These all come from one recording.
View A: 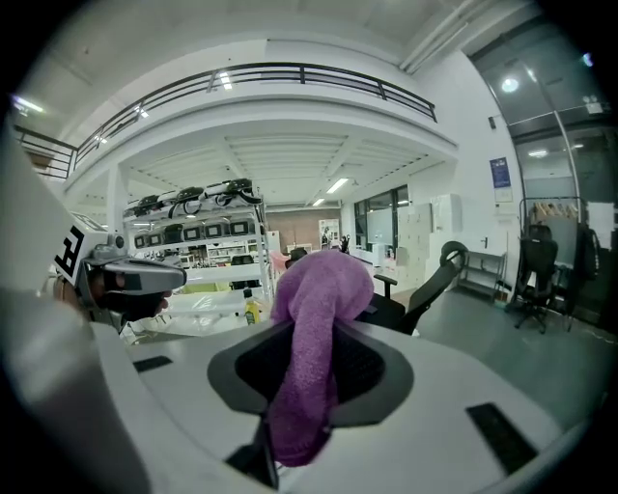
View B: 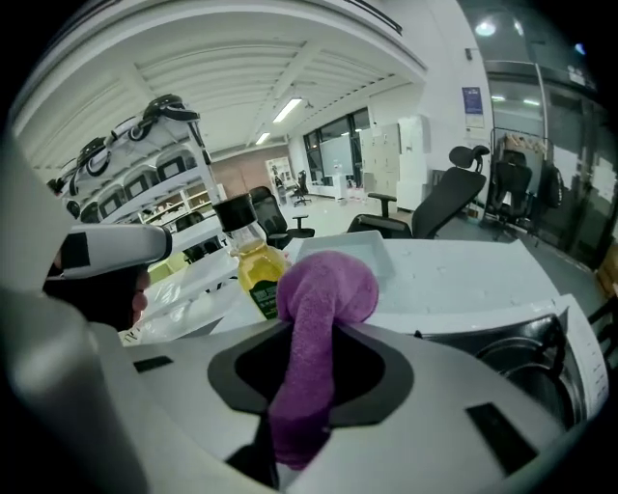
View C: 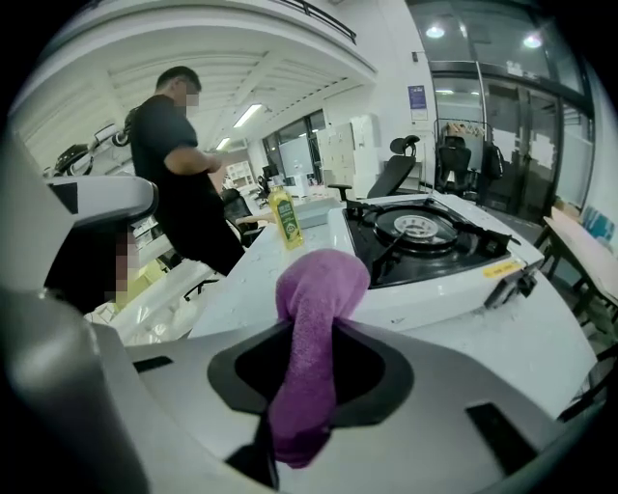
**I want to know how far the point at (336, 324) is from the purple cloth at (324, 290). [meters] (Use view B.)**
approximately 0.02 m

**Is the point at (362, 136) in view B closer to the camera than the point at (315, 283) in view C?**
no

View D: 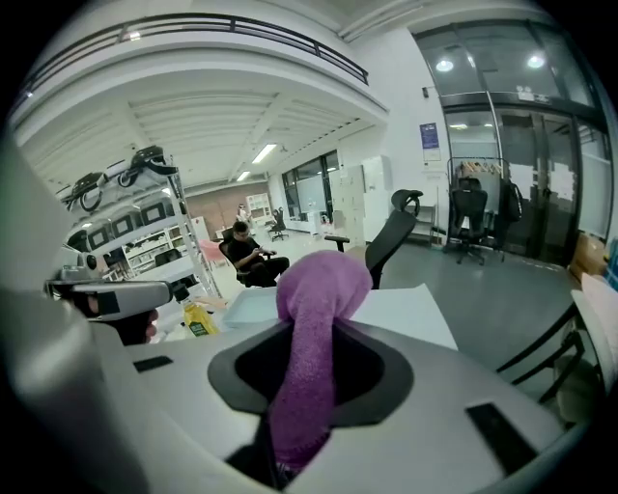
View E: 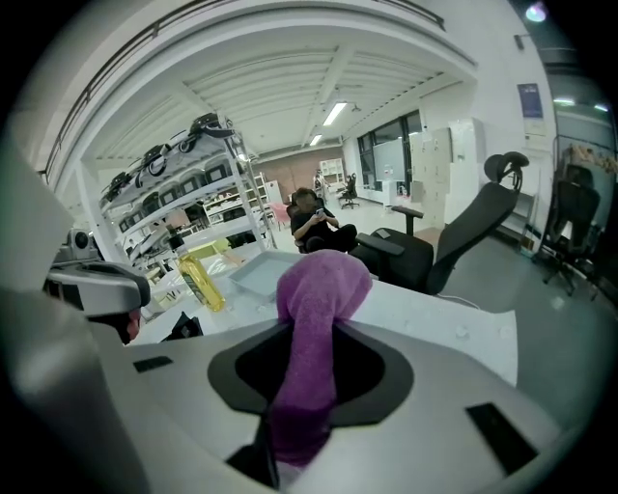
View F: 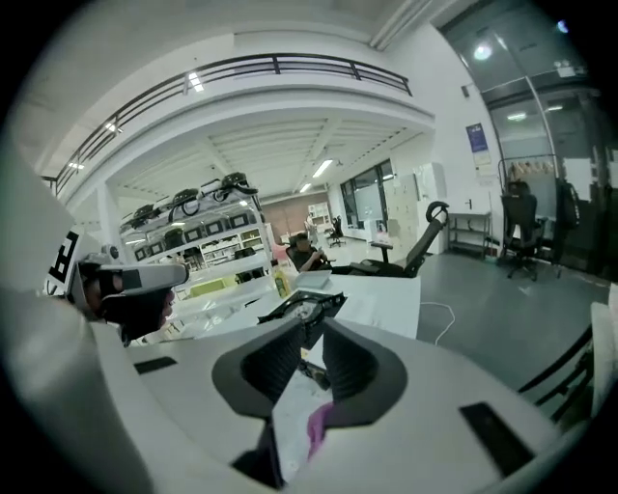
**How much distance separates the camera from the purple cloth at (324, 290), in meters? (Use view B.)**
approximately 0.09 m

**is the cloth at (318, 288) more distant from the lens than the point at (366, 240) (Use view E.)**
no

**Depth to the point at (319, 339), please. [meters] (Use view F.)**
approximately 0.31 m

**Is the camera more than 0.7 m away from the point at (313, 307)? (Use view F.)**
no

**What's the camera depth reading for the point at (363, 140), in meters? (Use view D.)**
approximately 2.62 m

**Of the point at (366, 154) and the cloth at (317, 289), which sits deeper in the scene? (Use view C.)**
the point at (366, 154)

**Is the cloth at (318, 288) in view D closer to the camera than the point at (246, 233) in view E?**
yes

